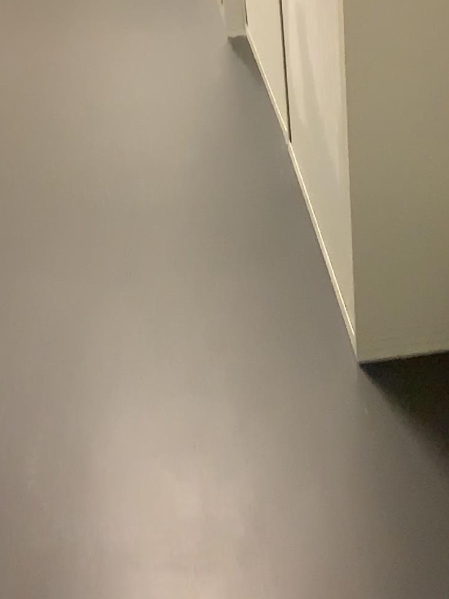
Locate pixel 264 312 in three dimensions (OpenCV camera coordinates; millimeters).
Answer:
(91, 29, 2219)

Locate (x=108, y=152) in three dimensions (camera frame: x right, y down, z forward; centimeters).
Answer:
(-35, -45, 293)

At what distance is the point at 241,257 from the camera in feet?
7.88

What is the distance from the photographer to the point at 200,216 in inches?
102

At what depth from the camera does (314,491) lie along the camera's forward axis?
5.81 ft

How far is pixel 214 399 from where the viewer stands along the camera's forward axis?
6.56ft

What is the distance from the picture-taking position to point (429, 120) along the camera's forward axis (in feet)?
5.76

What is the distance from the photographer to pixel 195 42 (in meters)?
3.63

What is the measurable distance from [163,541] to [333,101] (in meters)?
0.92

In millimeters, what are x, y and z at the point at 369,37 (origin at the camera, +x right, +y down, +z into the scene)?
(251, -452, 1659)

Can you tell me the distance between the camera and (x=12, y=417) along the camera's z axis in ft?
6.61

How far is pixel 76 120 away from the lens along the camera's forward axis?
3.15 m

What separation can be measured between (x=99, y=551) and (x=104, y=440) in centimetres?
27

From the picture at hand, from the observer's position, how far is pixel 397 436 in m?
1.86
